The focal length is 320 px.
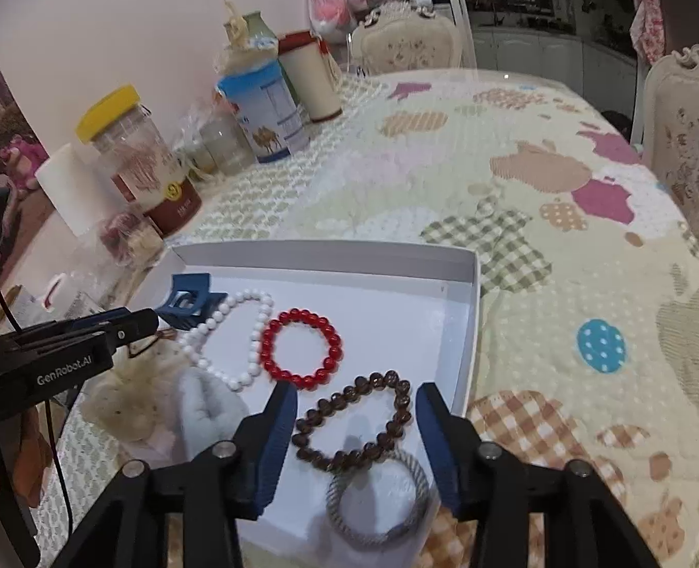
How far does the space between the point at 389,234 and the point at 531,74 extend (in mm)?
3141

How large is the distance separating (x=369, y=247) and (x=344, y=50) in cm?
129.2

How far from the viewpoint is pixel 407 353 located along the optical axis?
0.200 metres

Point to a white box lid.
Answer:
(470, 286)

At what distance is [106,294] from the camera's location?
35.6 centimetres

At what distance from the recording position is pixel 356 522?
0.448 ft

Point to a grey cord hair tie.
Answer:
[377,502]

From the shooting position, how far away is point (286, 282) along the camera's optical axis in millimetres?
278

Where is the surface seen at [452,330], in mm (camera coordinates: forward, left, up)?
(202, -69, -30)

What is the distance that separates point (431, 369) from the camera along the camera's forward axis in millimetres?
189

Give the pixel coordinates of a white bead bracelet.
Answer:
(233, 327)

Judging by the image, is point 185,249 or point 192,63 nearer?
point 185,249

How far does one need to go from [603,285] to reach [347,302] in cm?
20.7

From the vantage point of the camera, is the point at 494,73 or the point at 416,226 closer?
the point at 416,226

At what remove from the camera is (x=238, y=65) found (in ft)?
1.142

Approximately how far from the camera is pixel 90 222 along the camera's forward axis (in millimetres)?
365

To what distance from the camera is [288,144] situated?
476mm

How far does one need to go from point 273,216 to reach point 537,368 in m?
0.318

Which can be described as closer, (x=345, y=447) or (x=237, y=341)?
(x=345, y=447)

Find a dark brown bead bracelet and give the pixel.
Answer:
[357, 425]

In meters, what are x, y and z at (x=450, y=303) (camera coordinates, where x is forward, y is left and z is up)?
(0.217, -0.072, -0.013)

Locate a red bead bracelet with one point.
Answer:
[301, 347]
